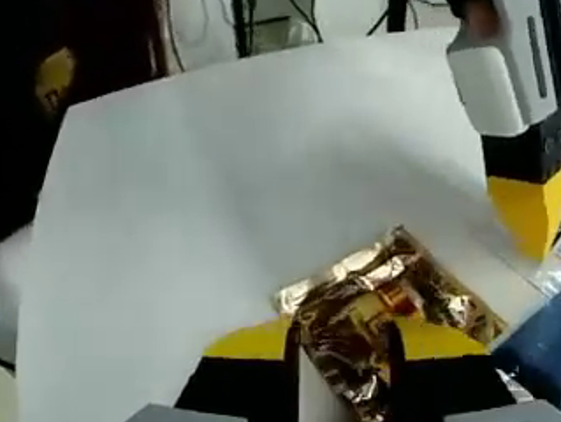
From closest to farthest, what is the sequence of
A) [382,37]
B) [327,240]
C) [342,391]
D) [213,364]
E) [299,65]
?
[213,364] < [342,391] < [327,240] < [299,65] < [382,37]

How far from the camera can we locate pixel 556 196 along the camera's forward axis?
108mm

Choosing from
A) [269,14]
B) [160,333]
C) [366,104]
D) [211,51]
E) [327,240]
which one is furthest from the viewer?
[269,14]

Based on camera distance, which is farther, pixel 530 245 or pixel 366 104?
pixel 366 104

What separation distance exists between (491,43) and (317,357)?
11.4cm

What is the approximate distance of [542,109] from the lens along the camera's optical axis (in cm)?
9.1

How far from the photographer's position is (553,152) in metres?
0.100

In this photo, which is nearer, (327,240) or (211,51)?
(327,240)

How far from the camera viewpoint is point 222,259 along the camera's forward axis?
158 mm

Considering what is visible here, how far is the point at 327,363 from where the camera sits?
11.8 centimetres

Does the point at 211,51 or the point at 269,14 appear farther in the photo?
the point at 269,14

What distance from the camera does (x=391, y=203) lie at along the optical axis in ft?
0.559

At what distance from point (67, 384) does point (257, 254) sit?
0.100 metres

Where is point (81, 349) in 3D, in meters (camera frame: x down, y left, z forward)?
(0.058, 0.083, 0.130)

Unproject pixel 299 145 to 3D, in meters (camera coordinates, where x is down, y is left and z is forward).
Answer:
(-0.038, -0.011, 0.212)

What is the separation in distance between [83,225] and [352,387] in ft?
0.502

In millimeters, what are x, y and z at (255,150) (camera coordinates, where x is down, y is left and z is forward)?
(-35, 15, 213)

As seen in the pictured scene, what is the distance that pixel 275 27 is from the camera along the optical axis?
200.4 cm

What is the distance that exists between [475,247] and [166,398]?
0.137m

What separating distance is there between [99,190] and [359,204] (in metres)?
0.147

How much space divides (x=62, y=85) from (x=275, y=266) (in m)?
0.397

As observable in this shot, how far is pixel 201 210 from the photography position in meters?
0.181

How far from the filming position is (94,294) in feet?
0.490
